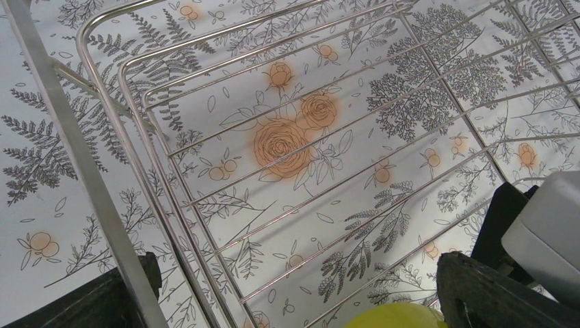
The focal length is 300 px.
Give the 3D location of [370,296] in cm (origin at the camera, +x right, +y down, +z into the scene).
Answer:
(5.3, 8.9, 19.7)

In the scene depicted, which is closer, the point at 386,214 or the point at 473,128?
the point at 386,214

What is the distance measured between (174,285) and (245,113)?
119mm

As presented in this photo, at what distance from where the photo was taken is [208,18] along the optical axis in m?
0.22

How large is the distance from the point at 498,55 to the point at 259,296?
0.29m

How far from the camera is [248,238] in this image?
0.624 ft

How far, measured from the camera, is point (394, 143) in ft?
0.75

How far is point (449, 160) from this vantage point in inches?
9.24

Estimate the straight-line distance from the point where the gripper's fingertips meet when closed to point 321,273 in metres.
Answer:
0.11

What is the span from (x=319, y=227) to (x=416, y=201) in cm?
7.9

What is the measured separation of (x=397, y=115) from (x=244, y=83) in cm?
12.2

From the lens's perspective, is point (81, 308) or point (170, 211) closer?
point (81, 308)

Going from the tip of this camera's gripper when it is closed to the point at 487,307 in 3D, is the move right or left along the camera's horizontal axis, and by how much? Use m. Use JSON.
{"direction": "right", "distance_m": 0.045}

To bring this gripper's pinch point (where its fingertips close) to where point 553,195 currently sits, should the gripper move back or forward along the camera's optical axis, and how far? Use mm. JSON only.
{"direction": "back", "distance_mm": 29}

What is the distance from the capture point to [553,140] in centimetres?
26.2

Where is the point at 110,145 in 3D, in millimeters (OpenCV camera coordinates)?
(-115, -11, 186)

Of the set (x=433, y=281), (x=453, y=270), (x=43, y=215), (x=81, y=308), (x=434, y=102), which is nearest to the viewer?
(x=81, y=308)

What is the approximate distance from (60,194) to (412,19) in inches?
11.76

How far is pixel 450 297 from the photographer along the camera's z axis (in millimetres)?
86

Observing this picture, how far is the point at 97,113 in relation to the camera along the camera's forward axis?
189 mm

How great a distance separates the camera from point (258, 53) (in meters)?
0.22

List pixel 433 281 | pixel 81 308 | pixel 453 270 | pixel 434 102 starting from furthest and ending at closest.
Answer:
1. pixel 434 102
2. pixel 433 281
3. pixel 453 270
4. pixel 81 308

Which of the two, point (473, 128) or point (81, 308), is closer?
point (81, 308)

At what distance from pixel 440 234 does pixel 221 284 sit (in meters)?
0.16

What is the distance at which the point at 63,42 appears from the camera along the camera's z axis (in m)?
0.20

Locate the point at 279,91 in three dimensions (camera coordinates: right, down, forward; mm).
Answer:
(-9, -53, 218)

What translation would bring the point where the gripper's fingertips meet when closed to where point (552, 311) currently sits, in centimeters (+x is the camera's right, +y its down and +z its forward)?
(4.8, -0.6, -3.9)
